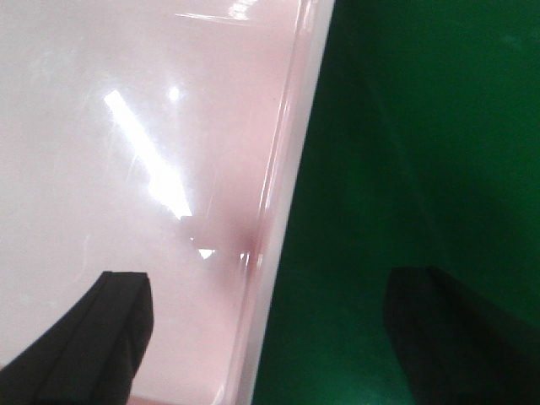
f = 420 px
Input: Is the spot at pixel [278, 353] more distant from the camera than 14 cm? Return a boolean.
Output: True
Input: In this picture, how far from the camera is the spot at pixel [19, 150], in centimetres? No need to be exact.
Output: That's 22 cm.
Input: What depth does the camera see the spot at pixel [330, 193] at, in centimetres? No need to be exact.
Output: 21 cm.
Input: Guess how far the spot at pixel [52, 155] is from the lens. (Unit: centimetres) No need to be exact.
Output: 22 cm, roughly.
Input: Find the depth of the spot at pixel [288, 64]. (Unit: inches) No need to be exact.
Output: 8 in or so.
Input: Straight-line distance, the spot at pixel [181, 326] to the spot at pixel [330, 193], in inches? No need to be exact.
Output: Around 4 in, point to point.
